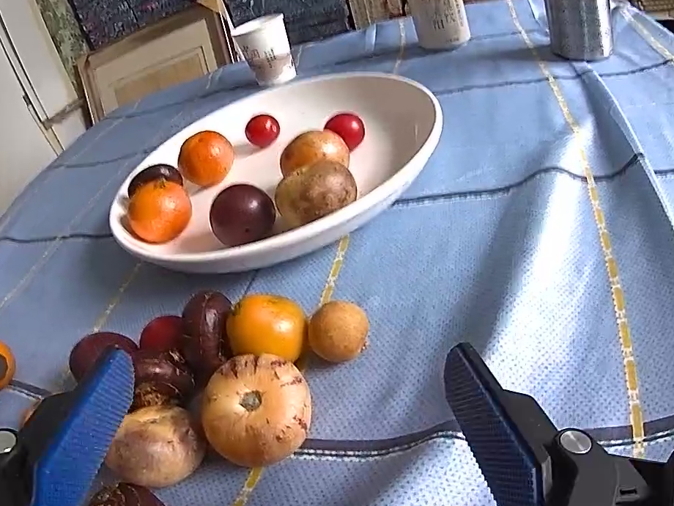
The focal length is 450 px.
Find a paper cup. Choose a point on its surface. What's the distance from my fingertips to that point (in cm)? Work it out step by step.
Where the fingertips would meet: at (294, 353), depth: about 12.9 cm
Paper cup: at (267, 48), depth: about 54.0 cm
Ahead = object depth - fingertip depth = 54.0 - 12.9 = 41.1 cm
Right of the fingertips: about -3.2 cm
Down from the fingertips: about -26.4 cm
Total distance = sqrt(ahead^2 + right^2 + down^2) = sqrt(41.1^2 + (-3.2)^2 + (-26.4)^2) = 49.0 cm
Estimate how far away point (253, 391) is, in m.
0.166
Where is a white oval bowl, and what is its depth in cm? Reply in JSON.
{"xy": [406, 169], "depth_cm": 23.6}
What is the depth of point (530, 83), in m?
0.347
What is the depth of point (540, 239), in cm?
19.8
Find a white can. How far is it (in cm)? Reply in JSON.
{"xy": [437, 10], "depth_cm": 44.8}
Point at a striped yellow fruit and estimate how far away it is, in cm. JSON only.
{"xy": [257, 419], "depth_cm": 15.7}
